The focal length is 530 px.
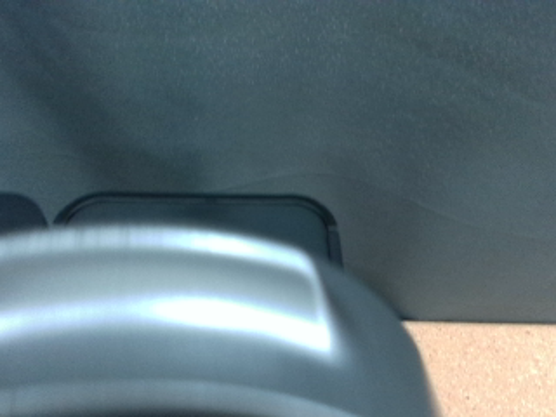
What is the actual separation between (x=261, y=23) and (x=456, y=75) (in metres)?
0.110

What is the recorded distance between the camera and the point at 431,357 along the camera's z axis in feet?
1.721

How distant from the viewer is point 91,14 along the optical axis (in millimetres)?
272

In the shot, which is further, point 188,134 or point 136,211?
point 188,134

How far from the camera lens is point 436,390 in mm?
505

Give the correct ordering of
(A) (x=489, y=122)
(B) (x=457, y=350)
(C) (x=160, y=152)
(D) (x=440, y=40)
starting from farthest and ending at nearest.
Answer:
(B) (x=457, y=350) > (C) (x=160, y=152) > (A) (x=489, y=122) > (D) (x=440, y=40)

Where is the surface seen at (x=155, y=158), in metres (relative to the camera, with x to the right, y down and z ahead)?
(-0.089, -0.033, 0.360)

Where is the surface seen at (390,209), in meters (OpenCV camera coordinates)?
(0.080, 0.001, 0.409)

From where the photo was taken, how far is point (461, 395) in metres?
0.504

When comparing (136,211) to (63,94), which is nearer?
(136,211)

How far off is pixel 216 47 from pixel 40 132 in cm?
14.6

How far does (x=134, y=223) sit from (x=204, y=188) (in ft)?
0.544

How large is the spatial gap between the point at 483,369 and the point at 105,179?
15.45 inches

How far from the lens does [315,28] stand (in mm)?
289

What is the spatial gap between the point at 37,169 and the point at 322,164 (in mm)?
203

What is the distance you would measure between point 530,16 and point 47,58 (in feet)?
0.841

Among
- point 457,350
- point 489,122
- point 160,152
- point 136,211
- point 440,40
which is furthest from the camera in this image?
point 457,350

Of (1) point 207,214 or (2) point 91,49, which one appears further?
(2) point 91,49

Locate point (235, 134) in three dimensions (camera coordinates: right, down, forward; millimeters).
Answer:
(-33, -48, 347)

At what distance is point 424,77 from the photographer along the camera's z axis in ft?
0.993

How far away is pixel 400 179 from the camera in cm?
37.9

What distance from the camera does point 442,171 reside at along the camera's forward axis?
1.172ft

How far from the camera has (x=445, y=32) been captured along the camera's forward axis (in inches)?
10.91
